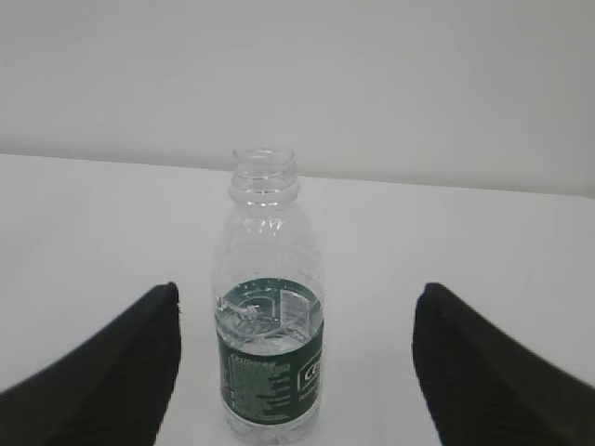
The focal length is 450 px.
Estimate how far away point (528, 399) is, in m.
0.069
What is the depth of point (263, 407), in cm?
24.8
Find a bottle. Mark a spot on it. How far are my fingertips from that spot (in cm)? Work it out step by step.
Where the fingertips would meet: pixel (295, 302), depth ~ 12.1 cm
Bottle: pixel (267, 265), depth ~ 22.6 cm
Ahead = object depth - fingertip depth = 22.6 - 12.1 = 10.5 cm
Right of the fingertips ~ -1.5 cm
Down from the fingertips ~ 0.4 cm
Distance = sqrt(ahead**2 + right**2 + down**2) = sqrt(10.5**2 + (-1.5)**2 + 0.4**2) = 10.6 cm
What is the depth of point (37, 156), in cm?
60.7
